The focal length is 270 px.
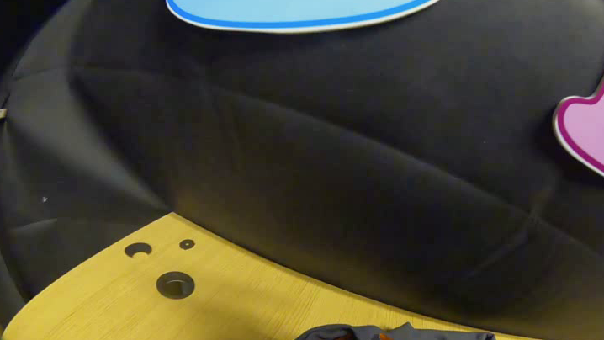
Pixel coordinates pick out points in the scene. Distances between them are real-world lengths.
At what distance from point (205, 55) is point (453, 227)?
1.019 feet

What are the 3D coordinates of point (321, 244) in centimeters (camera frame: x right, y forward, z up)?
(2.2, 30.5, -9.9)

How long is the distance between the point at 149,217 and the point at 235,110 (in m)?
0.337

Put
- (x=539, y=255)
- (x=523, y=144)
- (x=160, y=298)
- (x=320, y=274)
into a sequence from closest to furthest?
(x=523, y=144), (x=539, y=255), (x=160, y=298), (x=320, y=274)

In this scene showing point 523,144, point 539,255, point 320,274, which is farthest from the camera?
point 320,274

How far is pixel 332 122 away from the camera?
8.76 inches

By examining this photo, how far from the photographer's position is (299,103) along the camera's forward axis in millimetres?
226

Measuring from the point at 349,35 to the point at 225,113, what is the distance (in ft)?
0.476

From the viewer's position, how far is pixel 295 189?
27.6 centimetres

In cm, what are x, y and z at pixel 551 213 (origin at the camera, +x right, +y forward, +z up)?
(22.1, 16.2, -3.3)

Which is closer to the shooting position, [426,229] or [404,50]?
[404,50]

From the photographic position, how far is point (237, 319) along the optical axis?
0.907 feet

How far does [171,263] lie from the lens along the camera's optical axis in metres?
0.349

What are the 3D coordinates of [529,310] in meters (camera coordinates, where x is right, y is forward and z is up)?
(0.300, 0.216, -0.205)

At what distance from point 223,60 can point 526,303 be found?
18.78 inches

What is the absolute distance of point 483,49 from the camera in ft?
0.477

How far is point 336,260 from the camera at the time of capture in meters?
0.311

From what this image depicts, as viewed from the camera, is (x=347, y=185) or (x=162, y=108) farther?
(x=162, y=108)

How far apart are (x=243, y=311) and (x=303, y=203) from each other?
17.7 cm

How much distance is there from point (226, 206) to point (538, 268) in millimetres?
390

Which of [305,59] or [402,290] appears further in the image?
[402,290]

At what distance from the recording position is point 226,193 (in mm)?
328

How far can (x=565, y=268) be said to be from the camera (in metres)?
0.170
